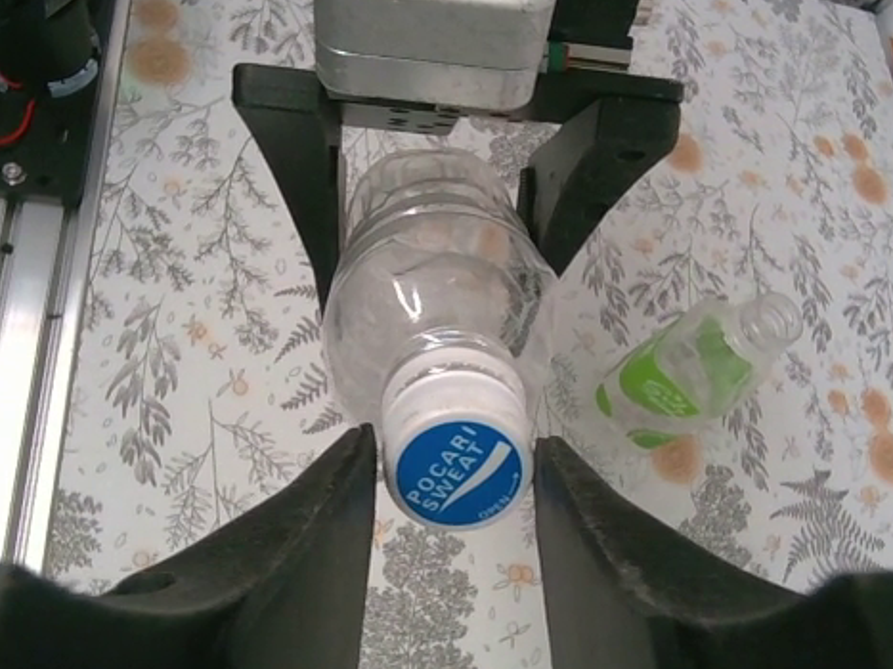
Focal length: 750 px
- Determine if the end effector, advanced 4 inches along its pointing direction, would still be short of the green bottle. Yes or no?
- yes
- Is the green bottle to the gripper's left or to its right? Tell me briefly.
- Right, that's it.
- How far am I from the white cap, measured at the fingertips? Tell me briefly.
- 0.4 inches from the fingertips.
